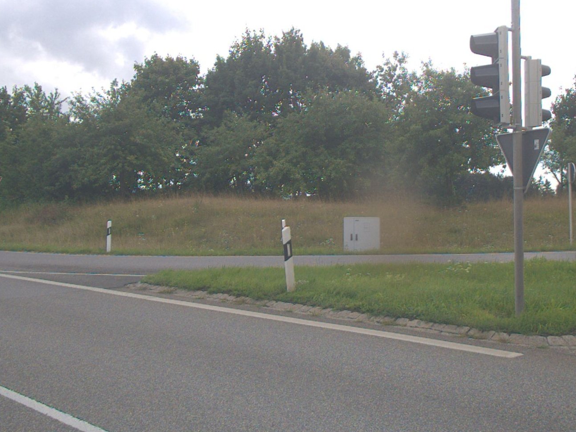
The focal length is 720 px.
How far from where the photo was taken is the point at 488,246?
2161 centimetres

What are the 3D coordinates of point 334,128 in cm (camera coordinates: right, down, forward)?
(243, -434, 3741)

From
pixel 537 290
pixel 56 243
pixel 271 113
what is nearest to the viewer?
pixel 537 290

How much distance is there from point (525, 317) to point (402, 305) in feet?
5.69

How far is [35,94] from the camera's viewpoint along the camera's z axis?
2221 inches

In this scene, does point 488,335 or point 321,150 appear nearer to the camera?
point 488,335

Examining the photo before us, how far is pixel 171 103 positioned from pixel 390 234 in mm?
28249

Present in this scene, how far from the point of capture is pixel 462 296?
9645mm

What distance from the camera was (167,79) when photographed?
5217 centimetres

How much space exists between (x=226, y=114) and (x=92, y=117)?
13246mm

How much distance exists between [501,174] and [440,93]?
4200 mm

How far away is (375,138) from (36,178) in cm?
1815

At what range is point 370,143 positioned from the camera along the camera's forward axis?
122 ft

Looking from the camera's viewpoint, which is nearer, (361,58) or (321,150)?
(321,150)

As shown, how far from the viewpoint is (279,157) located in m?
38.4

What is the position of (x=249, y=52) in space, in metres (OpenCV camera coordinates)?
(-2.78, -11.41, 52.47)

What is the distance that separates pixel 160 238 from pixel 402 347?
23201 millimetres

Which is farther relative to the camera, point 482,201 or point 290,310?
point 482,201

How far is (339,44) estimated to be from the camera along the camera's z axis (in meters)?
55.7

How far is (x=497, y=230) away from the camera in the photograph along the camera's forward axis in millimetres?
27133

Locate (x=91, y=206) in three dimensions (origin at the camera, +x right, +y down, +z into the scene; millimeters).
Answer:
(-10735, -507, 39567)

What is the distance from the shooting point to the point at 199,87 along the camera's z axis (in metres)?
54.0

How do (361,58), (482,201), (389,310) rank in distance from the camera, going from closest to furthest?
(389,310), (482,201), (361,58)
